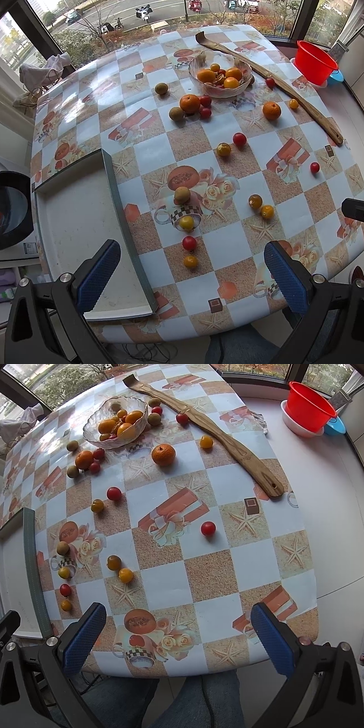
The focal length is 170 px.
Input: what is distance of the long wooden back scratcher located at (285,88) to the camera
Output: 11.7 in
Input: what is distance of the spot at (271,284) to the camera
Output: 8.6 in
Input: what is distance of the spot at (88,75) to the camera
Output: 15.4 in
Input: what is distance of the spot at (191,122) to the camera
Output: 12.2 in
